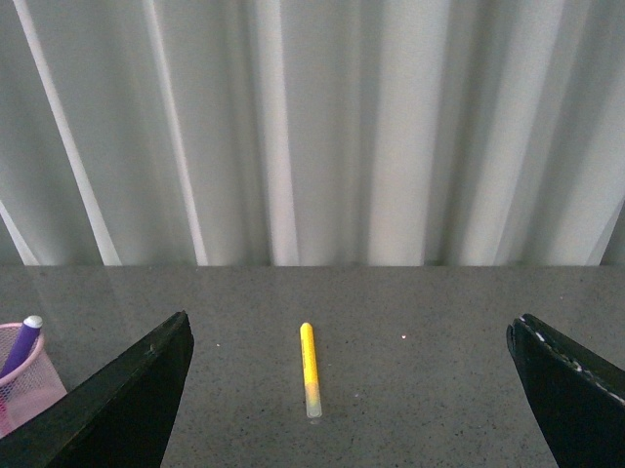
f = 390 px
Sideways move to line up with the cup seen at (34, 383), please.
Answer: 27.0 cm to the left
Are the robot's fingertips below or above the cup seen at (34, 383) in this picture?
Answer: Above
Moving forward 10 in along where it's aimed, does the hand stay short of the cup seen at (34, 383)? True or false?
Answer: False
